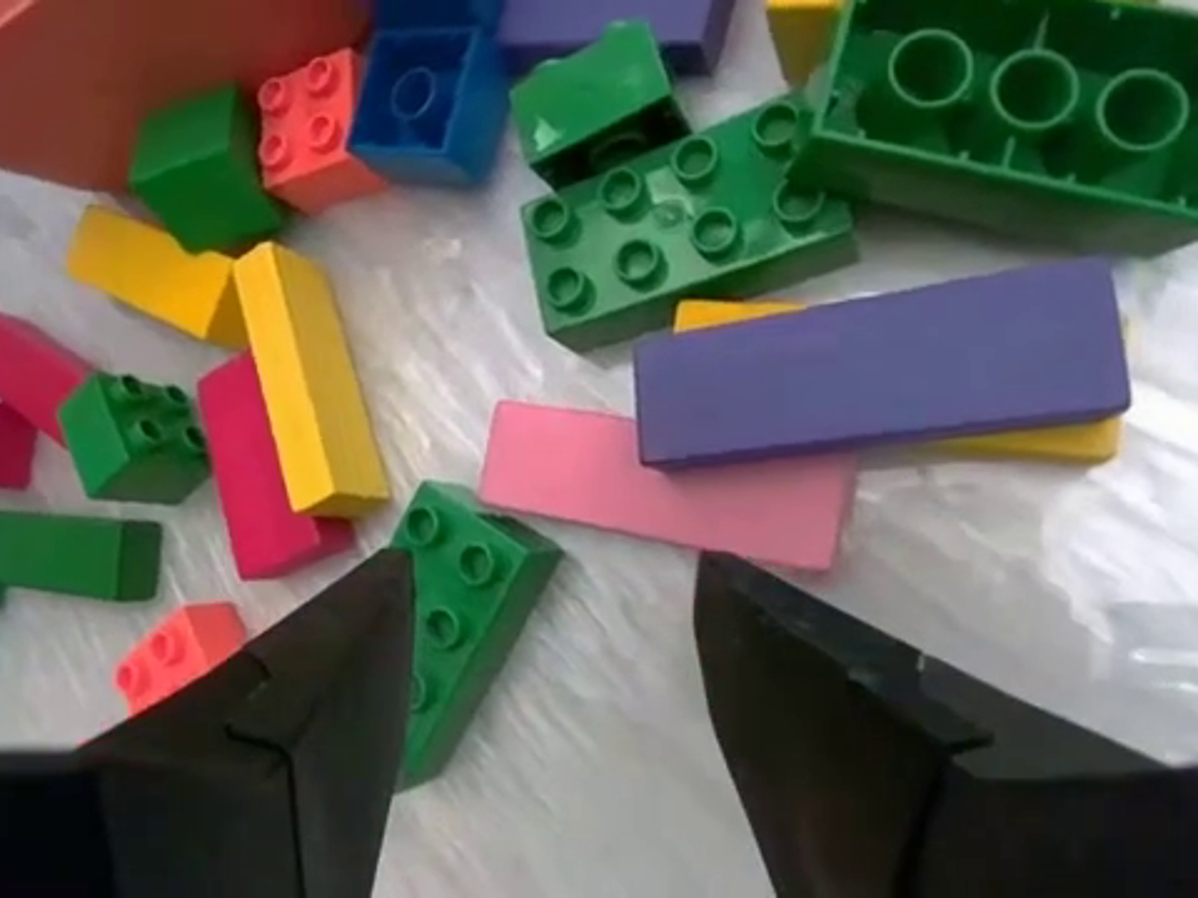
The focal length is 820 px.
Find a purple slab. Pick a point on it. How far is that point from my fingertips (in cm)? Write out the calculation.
Where the fingertips would meet: pixel (564, 590), depth ≈ 10.9 cm
Purple slab: pixel (887, 362), depth ≈ 13.5 cm
Ahead = object depth − fingertip depth = 13.5 − 10.9 = 2.6 cm
Right of the fingertips ≈ 5.6 cm
Down from the fingertips ≈ -3.3 cm
Straight-line distance = √(ahead² + right² + down²) = √(2.6² + 5.6² + (-3.3)²) = 7.0 cm
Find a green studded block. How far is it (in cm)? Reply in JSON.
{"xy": [467, 607], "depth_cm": 17.8}
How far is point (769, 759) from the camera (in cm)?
9.2
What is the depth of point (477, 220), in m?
0.21
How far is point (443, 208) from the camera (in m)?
0.22
